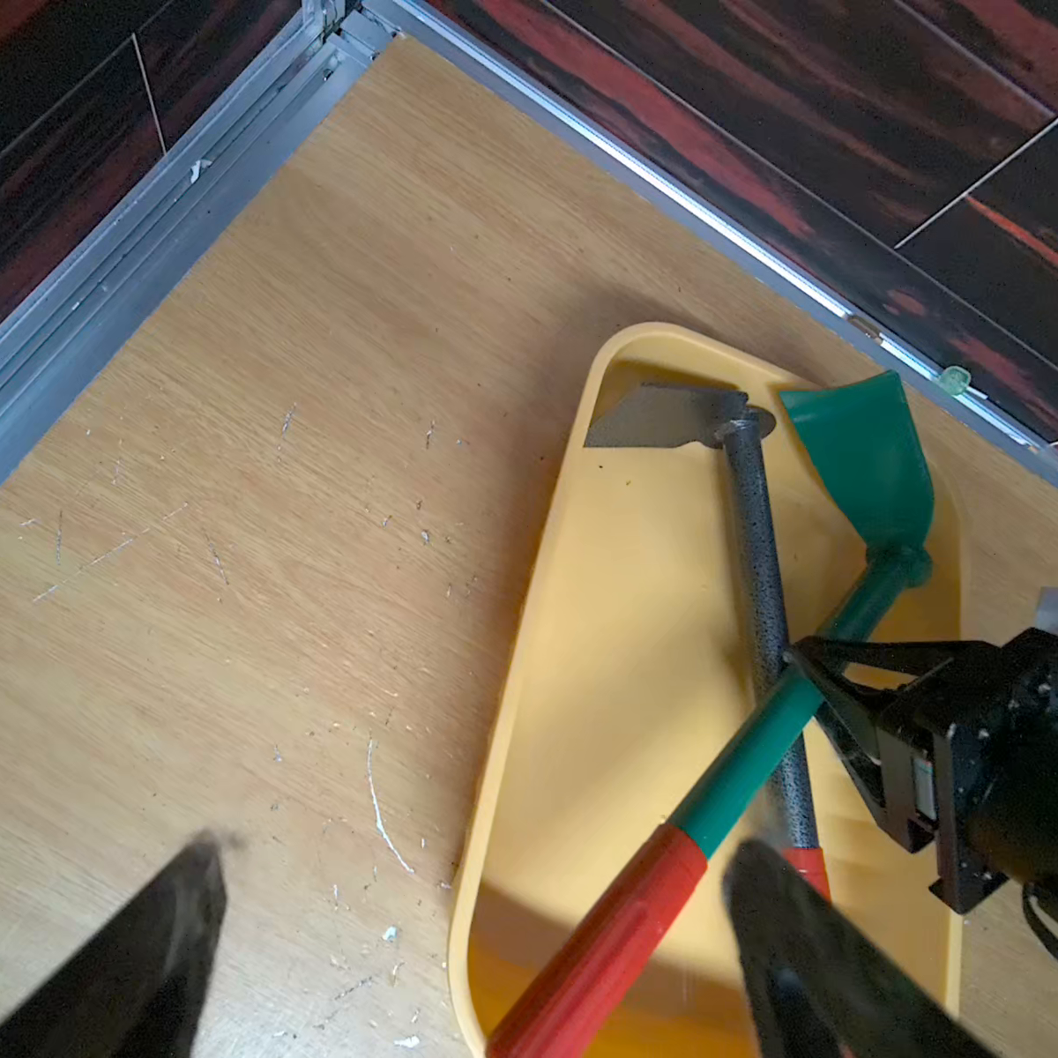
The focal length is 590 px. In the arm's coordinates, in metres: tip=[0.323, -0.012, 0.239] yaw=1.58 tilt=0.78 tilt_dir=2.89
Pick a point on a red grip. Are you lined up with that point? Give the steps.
Red grip: pixel (586, 979)
Where the gripper would land if it went straight down: (350, 764)
Offset right in the image ≈ 0.086 m
Offset up in the image ≈ -0.068 m
Image right, in the arm's axes = (cos(yaw), sin(yaw)) = (cos(1.58), sin(1.58)) = (-0.009, 1.000)
Image up, in the arm's axes = (-sin(yaw), cos(yaw)) = (-1.000, -0.009)
Move = offset right × image right + offset up × image up = 0.086 × (-0.009, 1.000) + (-0.068) × (-1.000, -0.009) = (0.067, 0.087) m
Goal = tip + move = (0.323, -0.012) + (0.067, 0.087) = (0.390, 0.075) m
Distance to move = √(0.067² + 0.087²) = 0.110 m
Lined up (within 0.02 m)? 0.110 ≥ 0.02, so no
